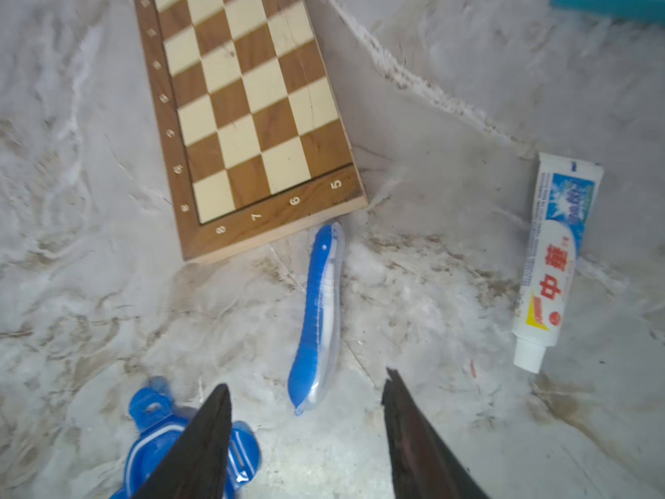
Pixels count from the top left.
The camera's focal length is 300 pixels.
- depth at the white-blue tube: 15 cm.
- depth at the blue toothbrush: 18 cm.
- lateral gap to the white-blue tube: Right: 12 cm.
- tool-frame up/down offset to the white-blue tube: Up: 1 cm.
